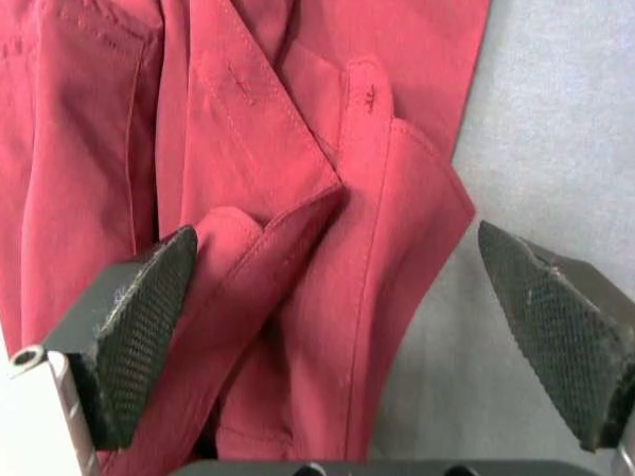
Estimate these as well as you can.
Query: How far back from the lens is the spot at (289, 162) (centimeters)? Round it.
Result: 14 cm
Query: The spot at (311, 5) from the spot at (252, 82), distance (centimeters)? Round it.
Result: 4 cm
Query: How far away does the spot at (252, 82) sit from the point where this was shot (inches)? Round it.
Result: 6 in
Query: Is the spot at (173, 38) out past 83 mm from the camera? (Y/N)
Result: Y
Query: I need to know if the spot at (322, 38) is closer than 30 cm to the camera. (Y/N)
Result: Y
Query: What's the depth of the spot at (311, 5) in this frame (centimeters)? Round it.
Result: 15 cm
